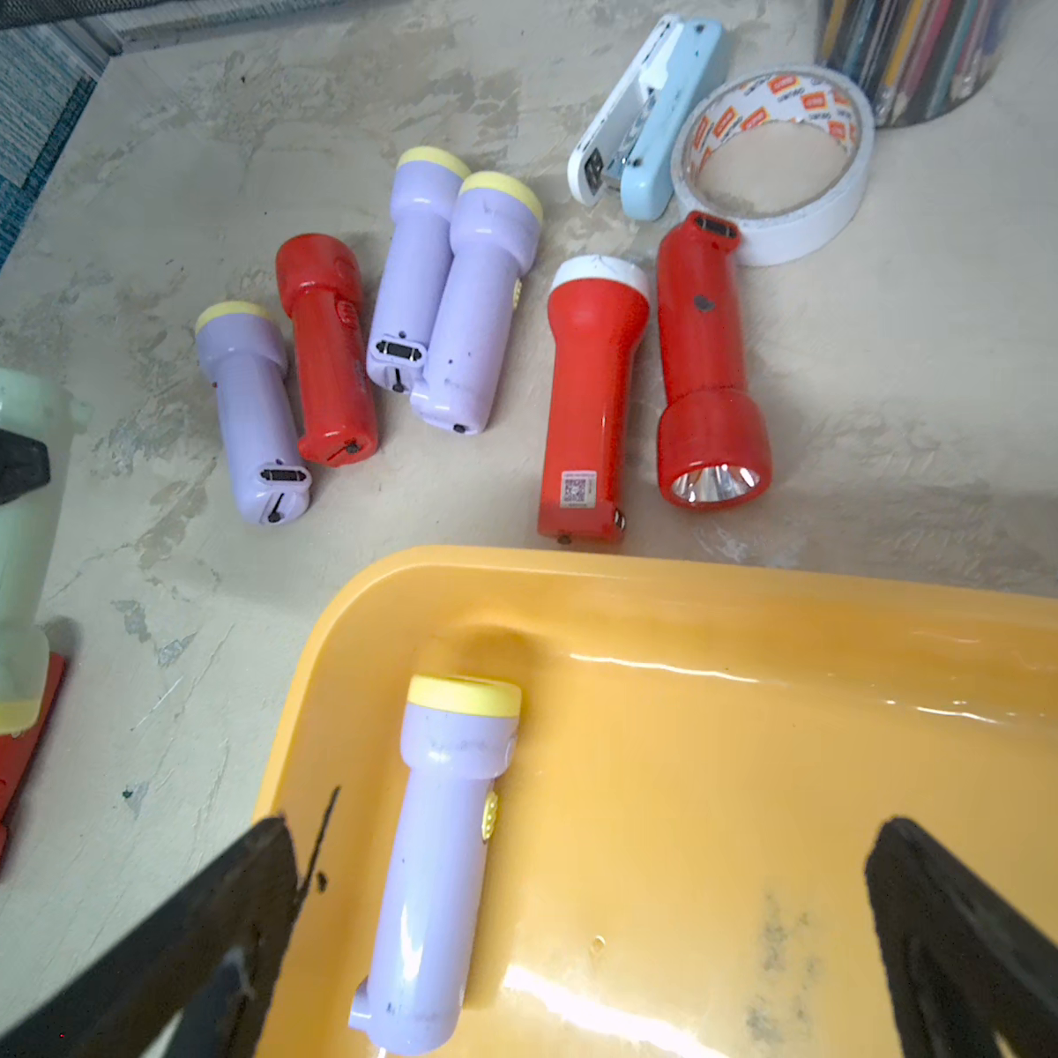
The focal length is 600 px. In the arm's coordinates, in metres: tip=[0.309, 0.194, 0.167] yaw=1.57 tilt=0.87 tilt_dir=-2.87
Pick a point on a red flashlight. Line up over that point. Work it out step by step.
Red flashlight: pixel (316, 262)
Where the gripper would land: (707, 809)
Gap right in the image ≈ -0.194 m
Gap up in the image ≈ 0.261 m
Image right, in the arm's axes = (cos(yaw), sin(yaw)) = (cos(1.57), sin(1.57)) = (0.001, 1.000)
Image up, in the arm's axes = (-sin(yaw), cos(yaw)) = (-1.000, 0.001)
Move = gap right * image right + gap up * image up = -0.194 * (0.001, 1.000) + 0.261 * (-1.000, 0.001) = (-0.261, -0.194) m
Target = tip + move = (0.309, 0.194) + (-0.261, -0.194) = (0.048, 0.000) m
Distance to move = sqrt((-0.261)^2 + (-0.194)^2) = 0.325 m
Lined up already (within 0.02 m)? 0.325 >= 0.02, so no
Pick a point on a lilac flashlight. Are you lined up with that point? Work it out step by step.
Lilac flashlight: pixel (463, 714)
Where the gripper would land: (707, 809)
Gap right in the image ≈ -0.085 m
Gap up in the image ≈ 0.031 m
Image right, in the arm's axes = (cos(yaw), sin(yaw)) = (cos(1.57), sin(1.57)) = (0.001, 1.000)
Image up, in the arm's axes = (-sin(yaw), cos(yaw)) = (-1.000, 0.001)
Move = gap right * image right + gap up * image up = -0.085 * (0.001, 1.000) + 0.031 * (-1.000, 0.001) = (-0.031, -0.085) m
Target = tip + move = (0.309, 0.194) + (-0.031, -0.085) = (0.278, 0.109) m
Distance to move = sqrt((-0.031)^2 + (-0.085)^2) = 0.090 m
Lined up (within 0.02 m)? 0.090 >= 0.02, so no
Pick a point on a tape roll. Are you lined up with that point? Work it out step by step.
Tape roll: pixel (786, 93)
Where the gripper would land: (707, 809)
Gap right in the image ≈ 0.063 m
Gap up in the image ≈ 0.308 m
Image right, in the arm's axes = (cos(yaw), sin(yaw)) = (cos(1.57), sin(1.57)) = (0.001, 1.000)
Image up, in the arm's axes = (-sin(yaw), cos(yaw)) = (-1.000, 0.001)
Move = gap right * image right + gap up * image up = 0.063 * (0.001, 1.000) + 0.308 * (-1.000, 0.001) = (-0.308, 0.063) m
Target = tip + move = (0.309, 0.194) + (-0.308, 0.063) = (0.001, 0.257) m
Distance to move = sqrt((-0.308)^2 + 0.063^2) = 0.314 m
Lined up (within 0.02 m)? 0.314 >= 0.02, so no
